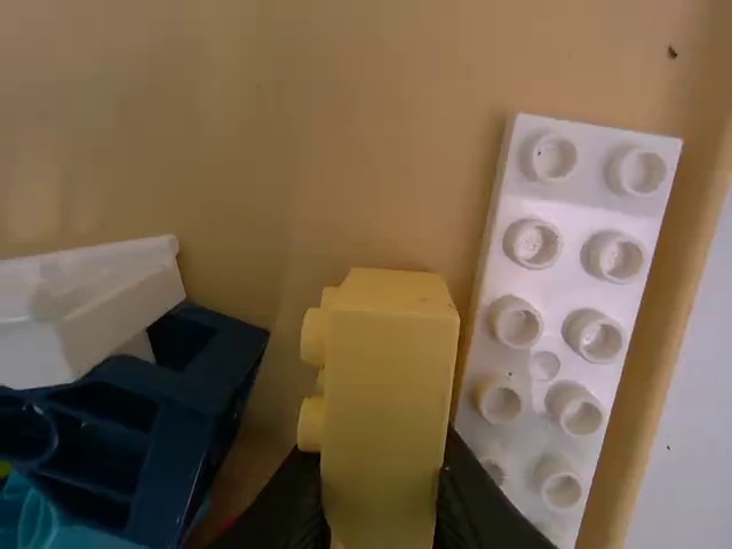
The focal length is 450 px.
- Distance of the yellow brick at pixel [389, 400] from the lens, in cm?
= 7.2
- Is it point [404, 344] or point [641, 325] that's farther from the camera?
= point [641, 325]
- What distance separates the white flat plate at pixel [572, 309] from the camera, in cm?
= 9.1
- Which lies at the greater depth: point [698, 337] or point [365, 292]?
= point [698, 337]
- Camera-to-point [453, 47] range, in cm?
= 9.1
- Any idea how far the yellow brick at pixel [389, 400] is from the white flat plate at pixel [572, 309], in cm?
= 4.4
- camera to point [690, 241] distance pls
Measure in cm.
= 9.3
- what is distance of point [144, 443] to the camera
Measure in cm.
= 7.4
